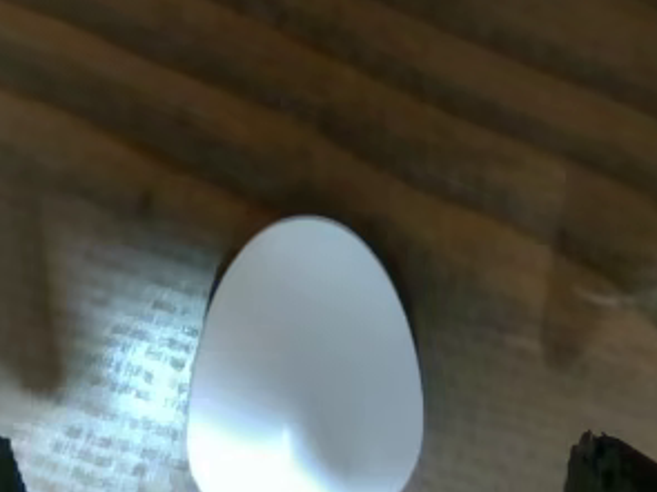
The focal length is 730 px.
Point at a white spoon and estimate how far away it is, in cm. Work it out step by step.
Pixel: (308, 404)
Endpoints: (190, 417), (422, 417)
Span in the image = 422 - 190 = 232 px
Actual span ≈ 3.3 cm
Depth = focal length × actual span / span in the image = 730 × 3.3 / 232 = 10.4 cm
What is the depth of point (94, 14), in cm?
9.1
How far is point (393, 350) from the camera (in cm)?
10.0
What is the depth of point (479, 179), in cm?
9.9
